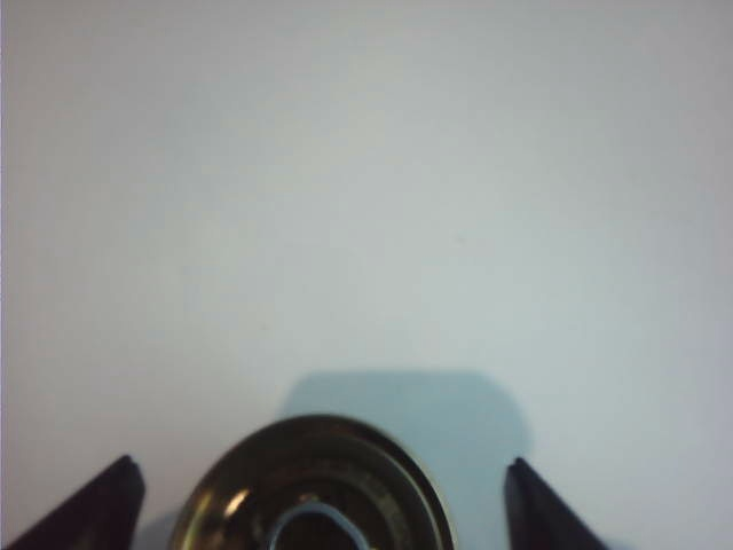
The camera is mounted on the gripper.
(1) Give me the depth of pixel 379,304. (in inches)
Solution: 8.0 in
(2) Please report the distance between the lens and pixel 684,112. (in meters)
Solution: 0.234 m
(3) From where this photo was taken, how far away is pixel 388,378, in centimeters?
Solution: 18.8 cm
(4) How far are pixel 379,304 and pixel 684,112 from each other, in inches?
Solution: 6.4 in
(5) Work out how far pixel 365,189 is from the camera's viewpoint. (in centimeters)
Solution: 23.1 cm
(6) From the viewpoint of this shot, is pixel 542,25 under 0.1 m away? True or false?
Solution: false
